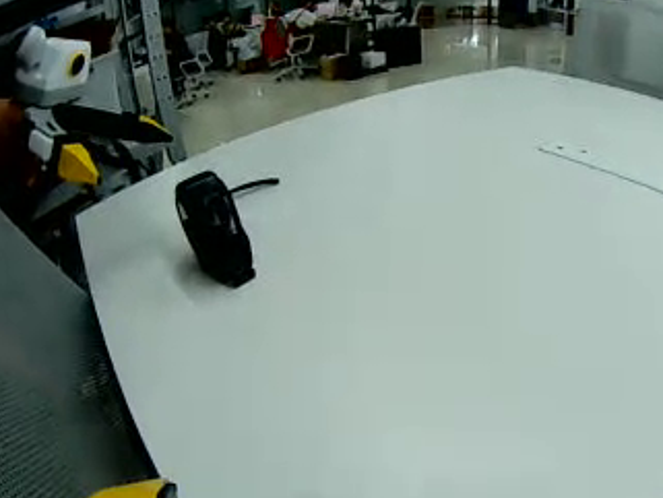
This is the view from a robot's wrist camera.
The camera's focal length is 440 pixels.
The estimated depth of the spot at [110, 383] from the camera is 13.0 inches.
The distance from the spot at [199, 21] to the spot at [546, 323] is 271.7 inches.
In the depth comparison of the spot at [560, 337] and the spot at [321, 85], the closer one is the spot at [560, 337].
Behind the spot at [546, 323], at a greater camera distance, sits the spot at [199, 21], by 216.9 inches.
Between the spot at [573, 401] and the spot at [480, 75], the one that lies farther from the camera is the spot at [480, 75].
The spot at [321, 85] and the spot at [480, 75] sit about 139.7 inches from each other.
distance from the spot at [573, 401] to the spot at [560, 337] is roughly 2.3 inches
